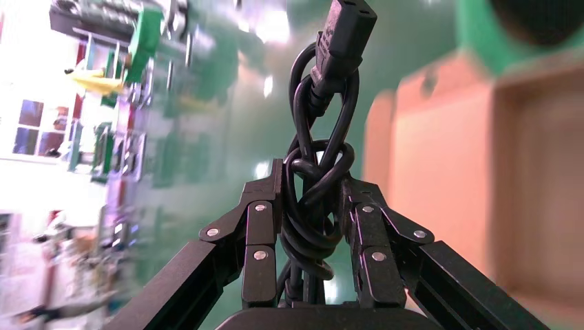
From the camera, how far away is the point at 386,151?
47.8 cm

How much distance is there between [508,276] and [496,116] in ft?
0.593

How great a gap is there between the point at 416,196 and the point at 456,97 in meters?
0.143

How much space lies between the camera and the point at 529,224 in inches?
12.70

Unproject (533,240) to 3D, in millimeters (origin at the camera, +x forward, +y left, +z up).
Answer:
(319, -259, -78)

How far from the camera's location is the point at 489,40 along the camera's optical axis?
372 mm

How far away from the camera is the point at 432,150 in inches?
16.10

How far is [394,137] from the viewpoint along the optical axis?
463 mm

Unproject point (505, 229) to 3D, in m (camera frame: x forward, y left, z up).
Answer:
(0.331, -0.237, -0.068)

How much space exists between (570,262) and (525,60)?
0.221m

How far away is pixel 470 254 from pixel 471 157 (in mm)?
115

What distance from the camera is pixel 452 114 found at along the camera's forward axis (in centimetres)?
38.9

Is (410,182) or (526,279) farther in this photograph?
(410,182)

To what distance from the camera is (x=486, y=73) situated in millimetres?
369

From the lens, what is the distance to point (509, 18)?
1.167ft

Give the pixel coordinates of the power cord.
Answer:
(313, 207)

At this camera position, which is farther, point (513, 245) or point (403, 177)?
point (403, 177)

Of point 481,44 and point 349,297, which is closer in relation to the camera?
point 481,44
